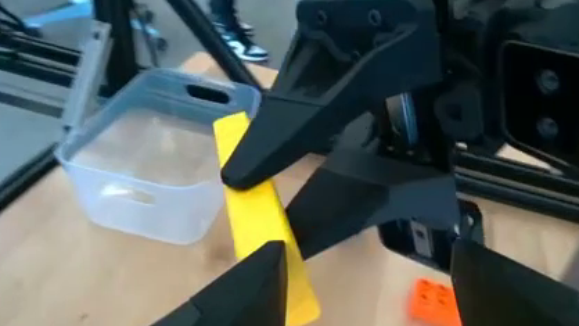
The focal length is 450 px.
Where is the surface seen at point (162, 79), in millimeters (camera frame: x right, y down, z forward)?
(-148, -97, 550)

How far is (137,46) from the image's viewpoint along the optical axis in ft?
1.952

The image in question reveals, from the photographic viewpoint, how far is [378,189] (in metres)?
0.167

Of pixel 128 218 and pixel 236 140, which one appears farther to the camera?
pixel 128 218

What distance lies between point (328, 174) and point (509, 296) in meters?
0.112

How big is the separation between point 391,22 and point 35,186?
0.458m

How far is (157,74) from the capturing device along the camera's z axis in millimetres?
549

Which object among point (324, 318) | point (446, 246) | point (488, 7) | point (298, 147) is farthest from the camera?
point (324, 318)

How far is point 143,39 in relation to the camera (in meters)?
0.605

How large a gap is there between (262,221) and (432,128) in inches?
3.73

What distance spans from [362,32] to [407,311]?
1.028 feet

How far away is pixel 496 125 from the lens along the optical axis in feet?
0.575

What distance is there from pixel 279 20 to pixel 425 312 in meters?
2.603

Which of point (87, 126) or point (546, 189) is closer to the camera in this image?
point (87, 126)

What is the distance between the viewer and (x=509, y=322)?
0.074 metres

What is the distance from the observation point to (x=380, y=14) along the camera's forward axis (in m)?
0.154

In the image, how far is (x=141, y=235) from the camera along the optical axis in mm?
448

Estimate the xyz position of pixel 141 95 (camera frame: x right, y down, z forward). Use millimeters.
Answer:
(-172, -79, 551)

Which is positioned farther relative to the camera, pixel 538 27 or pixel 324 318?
pixel 324 318

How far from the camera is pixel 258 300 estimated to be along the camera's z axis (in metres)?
0.076

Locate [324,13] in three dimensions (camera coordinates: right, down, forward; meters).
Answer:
(0.013, -0.055, 0.166)

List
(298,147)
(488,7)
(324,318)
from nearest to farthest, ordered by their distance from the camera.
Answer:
(298,147) < (488,7) < (324,318)

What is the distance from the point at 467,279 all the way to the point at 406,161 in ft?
0.328
